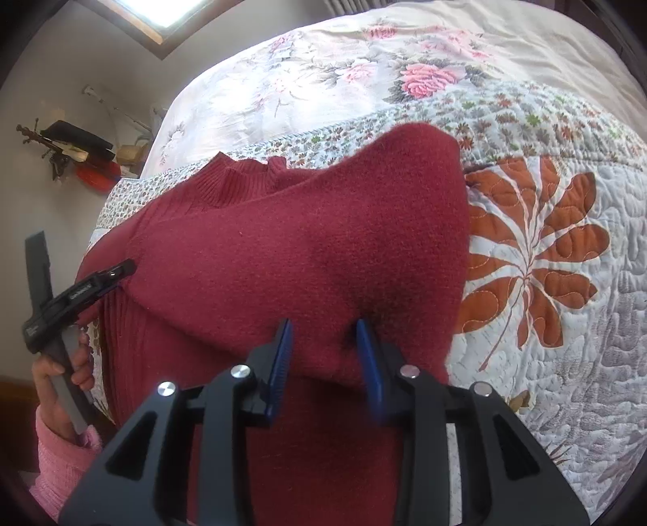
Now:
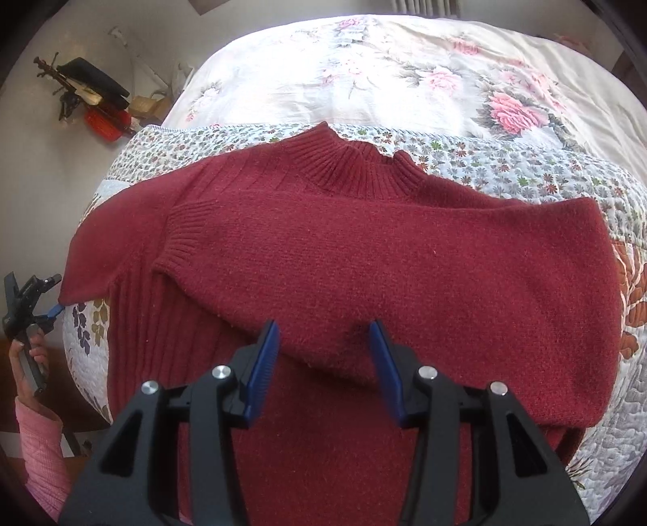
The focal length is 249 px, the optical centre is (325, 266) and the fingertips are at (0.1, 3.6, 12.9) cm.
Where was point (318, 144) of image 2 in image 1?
[214, 171]
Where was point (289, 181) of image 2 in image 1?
[194, 206]
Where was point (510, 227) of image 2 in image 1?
[316, 189]
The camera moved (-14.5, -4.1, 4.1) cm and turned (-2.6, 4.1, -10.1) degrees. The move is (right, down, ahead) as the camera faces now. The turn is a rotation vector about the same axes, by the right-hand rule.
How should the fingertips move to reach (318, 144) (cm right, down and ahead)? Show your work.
In image 1: (214, 171)
Lens distortion: too large to triangulate
Depth by eye ≈ 25.4 cm
Right of the camera ≈ -0.7 cm
Down from the camera ≈ -13.6 cm
From the fingertips = (right, down, depth) - fingertips = (-0.7, -13.6, 25.4) - (0.1, 3.6, 12.9) = (-0.8, -17.2, 12.5) cm
Would closing now pinch that exact spot? no
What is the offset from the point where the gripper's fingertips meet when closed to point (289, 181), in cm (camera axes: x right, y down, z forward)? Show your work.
In image 1: (194, 206)
Lens distortion: too large to triangulate
Depth by eye ≈ 23.9 cm
Right of the camera ≈ -3.6 cm
Down from the camera ≈ -8.6 cm
From the fingertips = (right, down, depth) - fingertips = (-3.6, -8.6, 23.9) - (0.1, 3.6, 12.9) = (-3.7, -12.2, 11.0) cm
Would closing now pinch that exact spot? no
